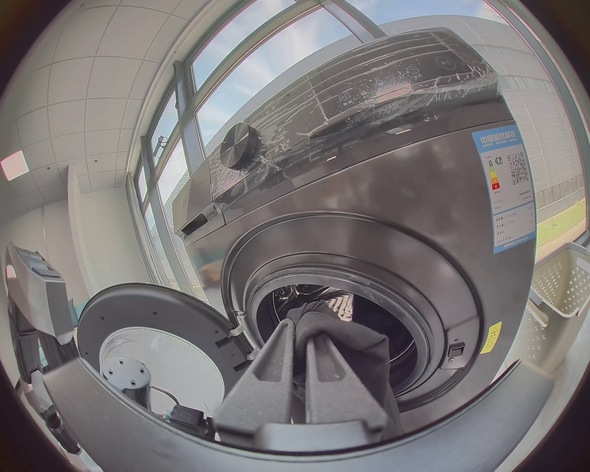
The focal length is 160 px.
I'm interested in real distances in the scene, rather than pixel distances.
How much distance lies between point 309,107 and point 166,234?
2.727 meters

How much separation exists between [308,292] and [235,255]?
15.10 inches

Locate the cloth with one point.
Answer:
(362, 349)

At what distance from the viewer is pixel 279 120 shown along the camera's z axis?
15.0 cm

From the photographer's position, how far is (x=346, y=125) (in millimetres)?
118

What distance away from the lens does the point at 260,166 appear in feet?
0.553

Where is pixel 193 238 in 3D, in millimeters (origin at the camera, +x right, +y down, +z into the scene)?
(-221, 6, 308)

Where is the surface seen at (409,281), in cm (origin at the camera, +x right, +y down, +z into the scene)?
(11.8, 4.8, 14.2)

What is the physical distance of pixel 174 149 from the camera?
153.6cm

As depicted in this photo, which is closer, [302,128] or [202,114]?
[302,128]

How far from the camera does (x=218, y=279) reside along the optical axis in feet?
0.980

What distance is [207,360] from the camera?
258 millimetres

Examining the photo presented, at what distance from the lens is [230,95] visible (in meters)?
0.970

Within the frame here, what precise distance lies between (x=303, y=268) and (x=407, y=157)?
16.3cm

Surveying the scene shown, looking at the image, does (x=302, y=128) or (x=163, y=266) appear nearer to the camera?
(x=302, y=128)

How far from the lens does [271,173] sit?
0.558ft

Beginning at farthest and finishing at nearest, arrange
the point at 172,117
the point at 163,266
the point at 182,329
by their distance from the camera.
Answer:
1. the point at 163,266
2. the point at 172,117
3. the point at 182,329

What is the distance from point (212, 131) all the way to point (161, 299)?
1442 mm
